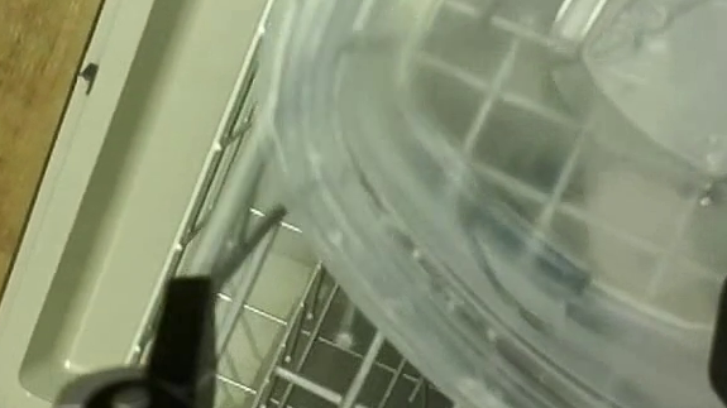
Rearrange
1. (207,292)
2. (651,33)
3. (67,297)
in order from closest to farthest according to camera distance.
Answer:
(207,292)
(651,33)
(67,297)

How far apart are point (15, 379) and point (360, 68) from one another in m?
0.593

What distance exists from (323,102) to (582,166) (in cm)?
13.6

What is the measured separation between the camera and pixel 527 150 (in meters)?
0.291

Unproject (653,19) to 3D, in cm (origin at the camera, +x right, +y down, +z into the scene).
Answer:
(8.6, -5.5, 28.5)

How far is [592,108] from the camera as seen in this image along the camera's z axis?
0.292 m

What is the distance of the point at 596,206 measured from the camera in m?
0.294

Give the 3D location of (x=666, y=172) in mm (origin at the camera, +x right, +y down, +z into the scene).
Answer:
(92, -10, 291)

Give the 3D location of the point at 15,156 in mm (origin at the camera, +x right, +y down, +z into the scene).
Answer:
(-334, -46, 870)

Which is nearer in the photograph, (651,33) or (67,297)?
(651,33)

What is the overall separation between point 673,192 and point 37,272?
20.49 inches

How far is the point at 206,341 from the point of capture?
0.133 metres

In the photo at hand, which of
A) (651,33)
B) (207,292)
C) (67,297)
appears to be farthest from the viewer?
(67,297)

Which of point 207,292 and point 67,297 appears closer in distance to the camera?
point 207,292

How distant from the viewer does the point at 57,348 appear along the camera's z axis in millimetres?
706

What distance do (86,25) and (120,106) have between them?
22.3cm

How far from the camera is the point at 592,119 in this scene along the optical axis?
0.293 metres

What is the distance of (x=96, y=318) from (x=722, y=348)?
24.01 inches

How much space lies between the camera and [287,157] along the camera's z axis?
0.564 ft

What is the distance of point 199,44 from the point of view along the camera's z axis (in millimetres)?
664

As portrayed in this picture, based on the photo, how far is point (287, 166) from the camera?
0.171 m

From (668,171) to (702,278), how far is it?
0.112 feet

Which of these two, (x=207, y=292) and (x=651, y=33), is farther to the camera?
(x=651, y=33)
